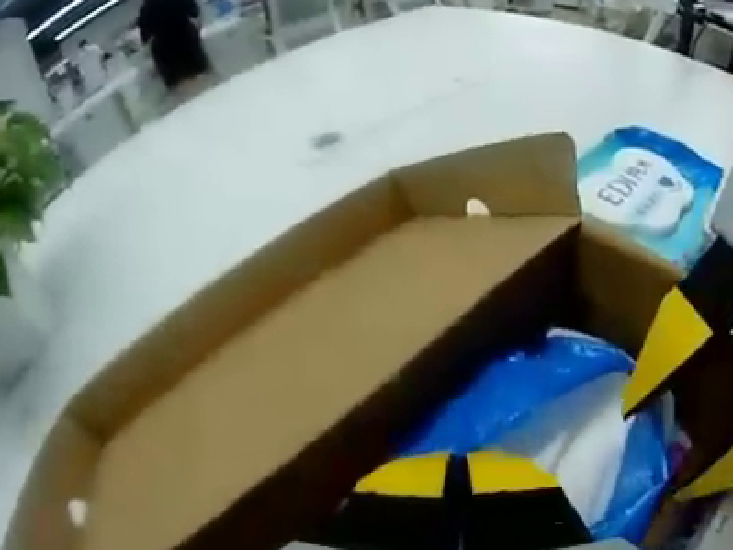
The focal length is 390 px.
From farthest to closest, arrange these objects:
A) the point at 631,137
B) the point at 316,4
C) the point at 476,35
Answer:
1. the point at 316,4
2. the point at 476,35
3. the point at 631,137

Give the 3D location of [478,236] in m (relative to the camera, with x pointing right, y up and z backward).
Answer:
(0.054, 0.019, -0.183)

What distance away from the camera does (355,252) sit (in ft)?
0.884

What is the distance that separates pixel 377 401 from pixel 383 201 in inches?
7.07

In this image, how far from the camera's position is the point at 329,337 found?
0.171 meters

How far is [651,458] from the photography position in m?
0.099

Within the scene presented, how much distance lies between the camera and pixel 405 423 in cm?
13.1

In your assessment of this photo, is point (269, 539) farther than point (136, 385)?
No

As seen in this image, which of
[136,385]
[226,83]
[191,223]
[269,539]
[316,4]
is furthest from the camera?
[316,4]

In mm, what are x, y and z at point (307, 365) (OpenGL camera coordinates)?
(-25, -37, -158)

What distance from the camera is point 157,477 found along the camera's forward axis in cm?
14.0

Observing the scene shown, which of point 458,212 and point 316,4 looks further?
point 316,4

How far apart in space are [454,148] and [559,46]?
0.419m

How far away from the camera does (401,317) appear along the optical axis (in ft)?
0.493

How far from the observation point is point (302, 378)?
15.0 centimetres

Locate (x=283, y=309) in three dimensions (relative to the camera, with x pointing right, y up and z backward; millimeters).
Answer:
(-54, -22, -248)

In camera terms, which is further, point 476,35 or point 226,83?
point 226,83

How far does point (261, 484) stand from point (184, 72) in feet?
9.009

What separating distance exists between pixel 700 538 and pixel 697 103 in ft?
1.788

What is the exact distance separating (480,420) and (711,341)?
81mm

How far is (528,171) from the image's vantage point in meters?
0.169

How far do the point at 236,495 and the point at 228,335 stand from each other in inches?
5.92

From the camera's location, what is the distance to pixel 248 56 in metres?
2.443
